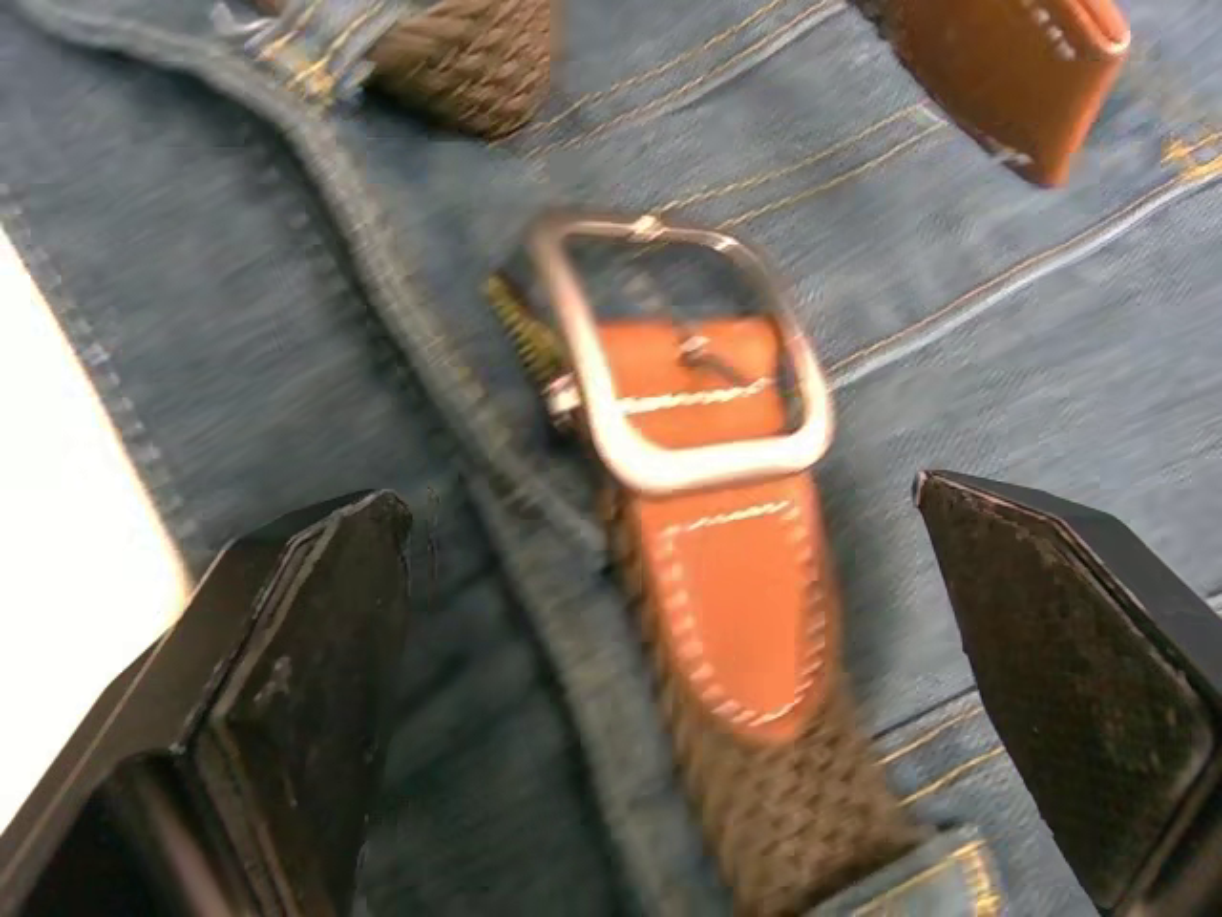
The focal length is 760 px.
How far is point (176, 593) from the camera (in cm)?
10.3
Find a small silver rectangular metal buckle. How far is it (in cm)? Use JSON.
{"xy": [642, 467], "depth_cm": 9.1}
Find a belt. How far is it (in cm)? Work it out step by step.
Position in the image: (701, 421)
Edge pixels: (609, 217), (869, 872)
Apparent size = √((869 - 609)² + (872 - 217)²) = 705 px
Actual size ≈ 9.3 cm
Distance = focal length · actual size / apparent size = 760 · 9.3 / 705 = 10.0 cm
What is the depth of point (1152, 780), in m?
0.060
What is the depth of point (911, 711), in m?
0.107
